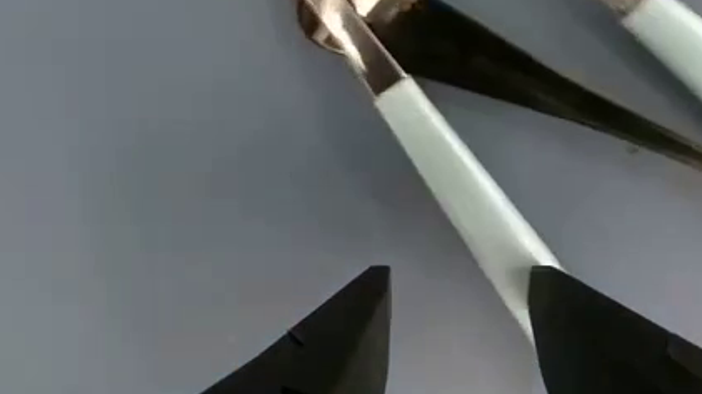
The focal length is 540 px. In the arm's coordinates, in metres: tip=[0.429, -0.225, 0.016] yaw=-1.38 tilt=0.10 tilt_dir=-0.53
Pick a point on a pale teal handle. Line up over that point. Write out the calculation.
Pale teal handle: at (459, 191)
Spot straight below the gripper: (463, 259)
Error right in the image ≈ -0.002 m
Error up in the image ≈ 0.020 m
Image right, in the arm's axes = (cos(yaw), sin(yaw)) = (cos(-1.38), sin(-1.38)) = (0.190, -0.982)
Image up, in the arm's axes = (-sin(yaw), cos(yaw)) = (0.982, 0.190)
Move = error right * image right + error up * image up = -0.002 * (0.190, -0.982) + 0.020 * (0.982, 0.190) = (0.019, 0.006) m
Target = tip + move = (0.429, -0.225) + (0.019, 0.006) = (0.448, -0.219) m
Length of the move = sqrt(0.019^2 + 0.006^2) = 0.01992 m
Lined up already (within 0.02 m)? 0.01992 < 0.02, so yes
